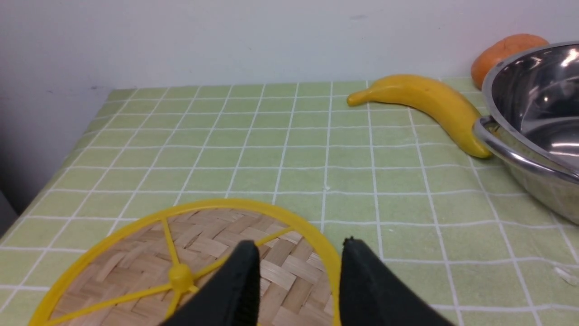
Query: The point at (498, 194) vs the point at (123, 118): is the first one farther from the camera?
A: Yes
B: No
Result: B
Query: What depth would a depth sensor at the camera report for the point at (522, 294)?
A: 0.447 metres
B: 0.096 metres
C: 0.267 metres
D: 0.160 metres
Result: C
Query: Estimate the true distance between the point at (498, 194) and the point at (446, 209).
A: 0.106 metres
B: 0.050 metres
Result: B
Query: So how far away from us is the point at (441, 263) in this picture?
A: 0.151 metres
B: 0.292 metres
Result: B
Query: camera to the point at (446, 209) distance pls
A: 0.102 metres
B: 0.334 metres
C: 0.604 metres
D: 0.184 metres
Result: B
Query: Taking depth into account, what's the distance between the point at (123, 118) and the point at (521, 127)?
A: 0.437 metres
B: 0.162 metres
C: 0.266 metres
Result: A
